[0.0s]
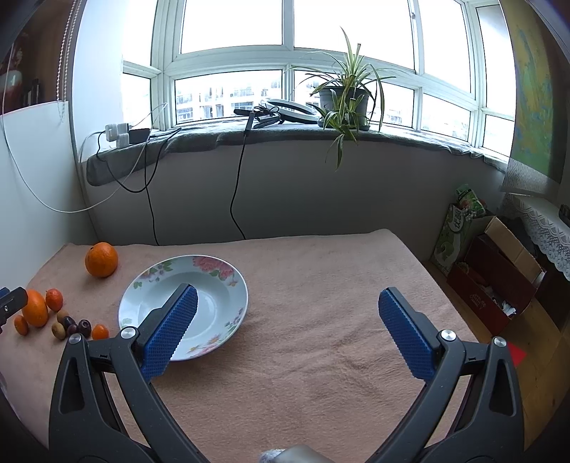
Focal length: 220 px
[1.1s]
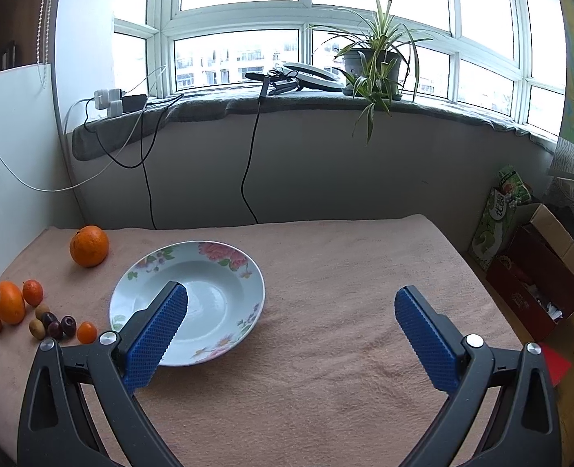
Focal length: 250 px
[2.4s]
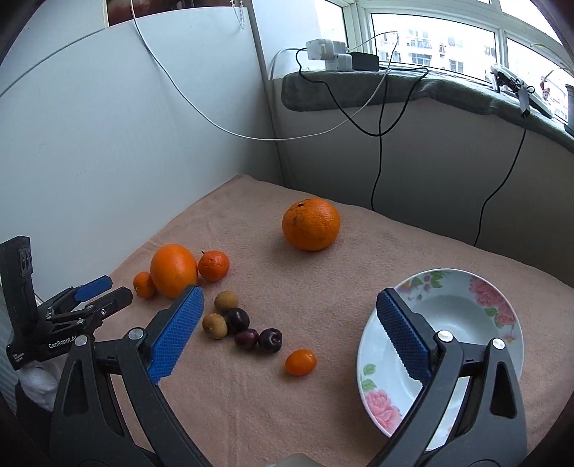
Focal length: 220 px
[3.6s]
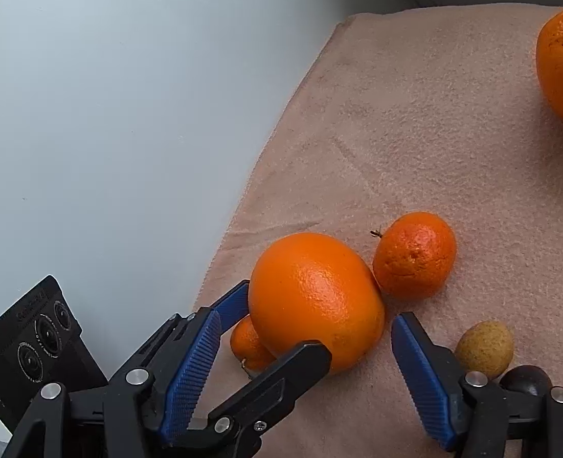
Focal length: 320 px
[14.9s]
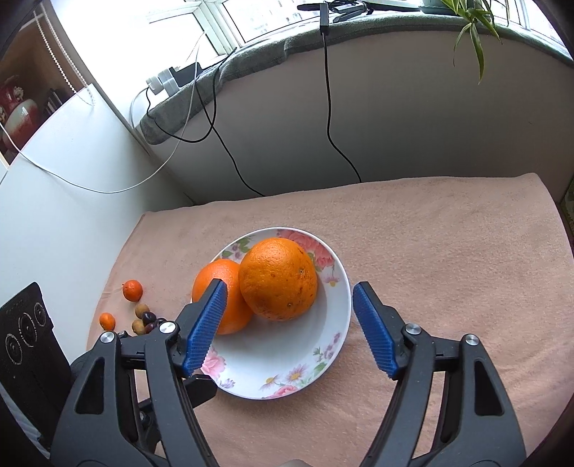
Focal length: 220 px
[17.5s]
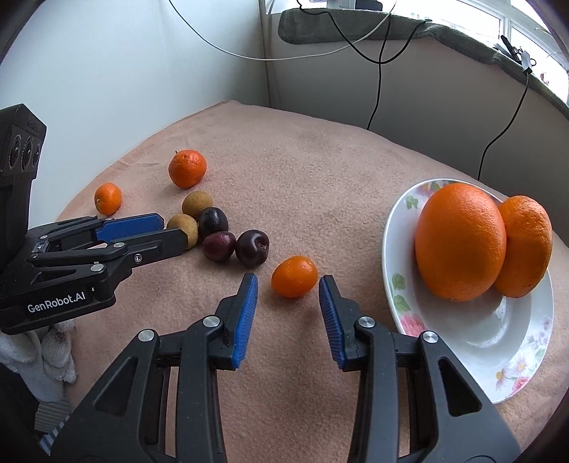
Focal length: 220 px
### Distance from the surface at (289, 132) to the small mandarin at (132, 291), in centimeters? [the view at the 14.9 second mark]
40.3 cm.

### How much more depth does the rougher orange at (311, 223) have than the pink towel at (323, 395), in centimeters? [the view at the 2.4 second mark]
10.3 cm.

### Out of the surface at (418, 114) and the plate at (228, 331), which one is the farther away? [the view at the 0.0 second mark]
The surface at (418, 114).

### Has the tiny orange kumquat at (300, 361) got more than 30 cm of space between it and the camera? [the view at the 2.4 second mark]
No.

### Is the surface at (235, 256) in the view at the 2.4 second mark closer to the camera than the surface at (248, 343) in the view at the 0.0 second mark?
No.

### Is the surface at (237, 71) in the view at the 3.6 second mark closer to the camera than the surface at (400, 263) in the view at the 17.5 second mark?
No.

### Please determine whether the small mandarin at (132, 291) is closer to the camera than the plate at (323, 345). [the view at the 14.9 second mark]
No.

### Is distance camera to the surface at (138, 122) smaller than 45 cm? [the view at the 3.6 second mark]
Yes.

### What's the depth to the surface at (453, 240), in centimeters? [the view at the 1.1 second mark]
66.5 cm.

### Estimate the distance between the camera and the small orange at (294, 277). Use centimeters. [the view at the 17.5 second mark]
12.4 cm.

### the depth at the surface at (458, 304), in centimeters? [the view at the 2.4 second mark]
16.7 cm.

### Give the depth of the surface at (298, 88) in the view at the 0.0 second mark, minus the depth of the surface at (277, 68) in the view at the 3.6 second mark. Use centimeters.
82.4 cm.

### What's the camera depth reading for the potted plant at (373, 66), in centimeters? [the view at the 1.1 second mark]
32.5 cm.

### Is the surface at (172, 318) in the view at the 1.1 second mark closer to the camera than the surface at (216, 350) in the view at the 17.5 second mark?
No.

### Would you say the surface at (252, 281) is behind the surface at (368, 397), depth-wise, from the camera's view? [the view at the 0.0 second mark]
Yes.

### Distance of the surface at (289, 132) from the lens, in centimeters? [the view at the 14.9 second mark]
37.3 cm.

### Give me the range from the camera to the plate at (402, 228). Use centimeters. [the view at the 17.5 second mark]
13.0 cm.

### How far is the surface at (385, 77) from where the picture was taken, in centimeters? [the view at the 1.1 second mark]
33.8 cm.

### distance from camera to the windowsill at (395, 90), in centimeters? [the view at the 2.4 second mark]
29.0 cm.

